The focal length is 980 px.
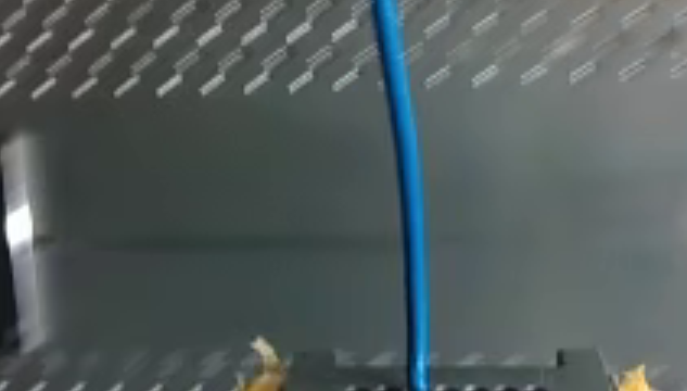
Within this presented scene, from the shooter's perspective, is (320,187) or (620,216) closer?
(620,216)

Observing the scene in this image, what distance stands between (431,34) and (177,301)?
16.8cm

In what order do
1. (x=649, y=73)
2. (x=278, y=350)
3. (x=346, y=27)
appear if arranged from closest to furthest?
(x=649, y=73) < (x=346, y=27) < (x=278, y=350)

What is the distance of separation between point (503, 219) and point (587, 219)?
0.117 ft

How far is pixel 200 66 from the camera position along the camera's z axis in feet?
1.44

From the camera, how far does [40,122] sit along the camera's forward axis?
1.522 ft

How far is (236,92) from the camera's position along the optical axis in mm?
438

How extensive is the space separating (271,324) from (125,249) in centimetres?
7.6

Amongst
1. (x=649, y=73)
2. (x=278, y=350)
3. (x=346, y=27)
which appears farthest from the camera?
(x=278, y=350)

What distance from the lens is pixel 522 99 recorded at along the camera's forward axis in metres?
0.41

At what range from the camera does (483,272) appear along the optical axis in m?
0.42

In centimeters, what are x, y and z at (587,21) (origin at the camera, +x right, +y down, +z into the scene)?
(9.8, -7.0, 39.5)

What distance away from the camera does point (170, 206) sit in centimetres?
45.3

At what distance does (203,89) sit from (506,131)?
0.440 feet

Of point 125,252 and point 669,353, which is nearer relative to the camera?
point 669,353

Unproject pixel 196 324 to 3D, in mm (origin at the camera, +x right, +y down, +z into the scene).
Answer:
(-68, 60, 457)

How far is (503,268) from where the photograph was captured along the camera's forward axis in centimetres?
41.7

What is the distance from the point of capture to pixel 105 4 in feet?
1.47

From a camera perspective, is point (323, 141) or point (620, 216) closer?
point (620, 216)

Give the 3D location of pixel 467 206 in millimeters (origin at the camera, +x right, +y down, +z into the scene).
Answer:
(53, 5, 417)

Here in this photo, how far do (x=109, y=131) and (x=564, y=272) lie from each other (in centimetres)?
21.3

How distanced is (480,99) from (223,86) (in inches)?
4.45

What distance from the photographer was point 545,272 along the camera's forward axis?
41.2 centimetres
